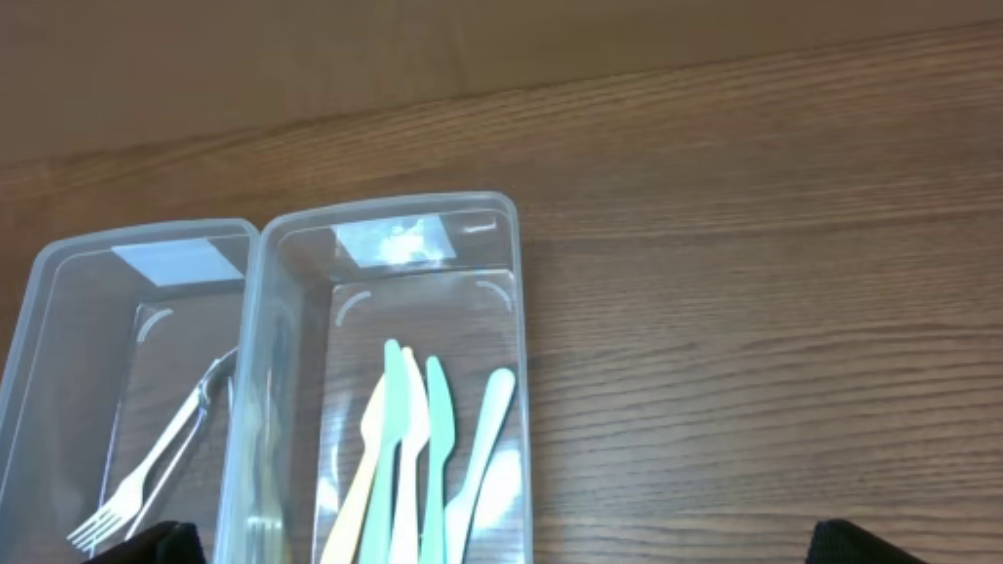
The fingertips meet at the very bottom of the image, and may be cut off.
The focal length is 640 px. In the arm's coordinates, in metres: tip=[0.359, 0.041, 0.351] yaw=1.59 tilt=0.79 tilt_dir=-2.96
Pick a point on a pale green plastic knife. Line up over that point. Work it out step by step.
Pale green plastic knife: pixel (377, 529)
Spot straight below the gripper: (581, 549)
Gap right in the picture ≈ -0.144 m
Gap up in the picture ≈ 0.012 m
Picture right, in the arm's axes = (cos(yaw), sin(yaw)) = (cos(1.59), sin(1.59)) = (-0.019, 1.000)
Picture up, in the arm's axes = (-sin(yaw), cos(yaw)) = (-1.000, -0.019)
Move = gap right · picture right + gap up · picture up = -0.144 · (-0.019, 1.000) + 0.012 · (-1.000, -0.019) = (-0.009, -0.144) m
Goal = tip + move = (0.359, 0.041) + (-0.009, -0.144) = (0.350, -0.103) m
Distance to move = √((-0.009)² + (-0.144)²) = 0.144 m
Lined up before moving (within 0.02 m)? 0.144 ≥ 0.02, so no
